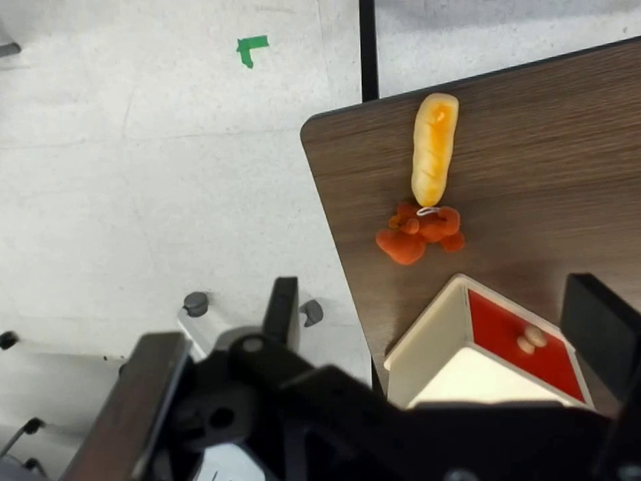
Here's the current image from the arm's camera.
[request] Quick one: depth of the surface at (116,341), in cm?
[reply] 183.8
[request] Quick one: depth of the surface at (142,235), in cm?
[reply] 156.5
[request] Quick one: depth of the surface at (380,121), in cm?
[reply] 43.4
[request] Quick one: depth of the surface at (293,353), in cm?
[reply] 11.1
[request] Quick one: depth of the surface at (471,421), in cm?
[reply] 9.0
[request] Quick one: depth of the surface at (205,437), in cm?
[reply] 11.4
